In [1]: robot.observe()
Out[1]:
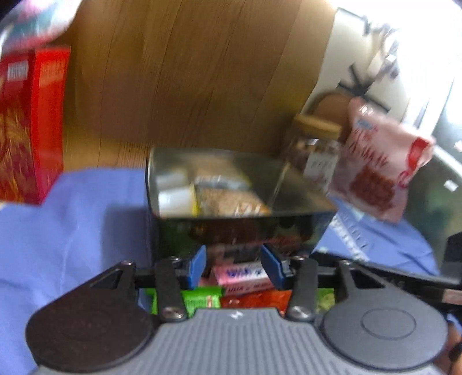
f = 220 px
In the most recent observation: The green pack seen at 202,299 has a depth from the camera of 0.165 meters.
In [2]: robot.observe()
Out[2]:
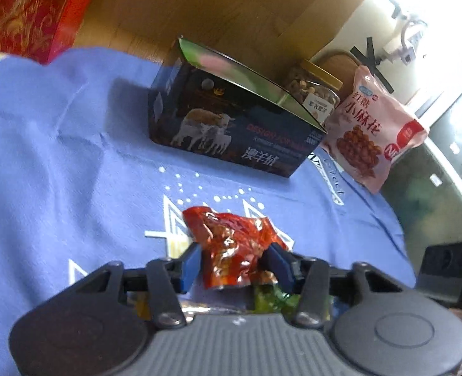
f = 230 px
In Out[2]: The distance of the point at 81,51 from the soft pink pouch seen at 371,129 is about 0.564 meters.
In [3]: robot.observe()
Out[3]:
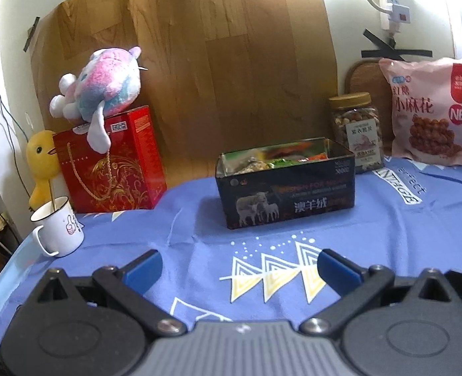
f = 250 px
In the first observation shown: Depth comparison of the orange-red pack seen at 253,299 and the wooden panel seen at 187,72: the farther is the wooden panel.
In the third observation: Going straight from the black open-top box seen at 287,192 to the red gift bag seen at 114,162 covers 0.329 meters.
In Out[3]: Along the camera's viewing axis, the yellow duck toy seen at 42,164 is 0.437 meters out.
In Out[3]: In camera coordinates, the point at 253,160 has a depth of 0.460 meters.
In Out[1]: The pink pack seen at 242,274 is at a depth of 0.198 meters.
